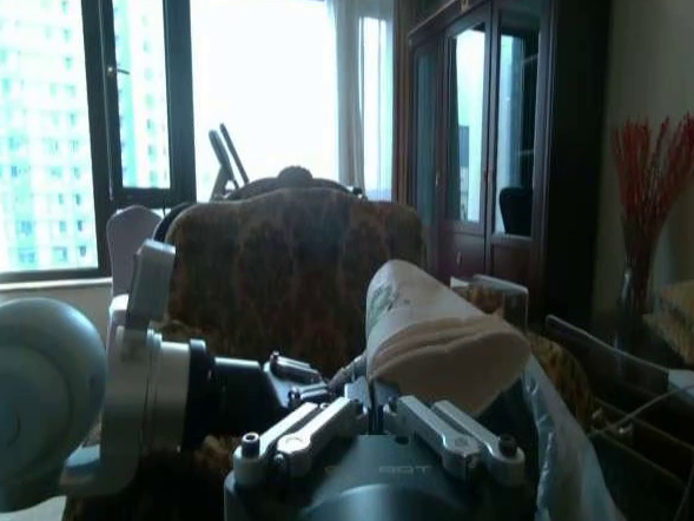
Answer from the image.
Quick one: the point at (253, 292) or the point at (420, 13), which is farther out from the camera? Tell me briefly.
The point at (420, 13), I'd say.

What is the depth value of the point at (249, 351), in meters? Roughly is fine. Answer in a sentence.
The point at (249, 351) sits about 1.3 metres away.

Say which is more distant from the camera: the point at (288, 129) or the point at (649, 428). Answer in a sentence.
My answer is the point at (288, 129).

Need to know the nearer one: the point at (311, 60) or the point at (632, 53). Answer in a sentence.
It looks like the point at (632, 53) is nearer.

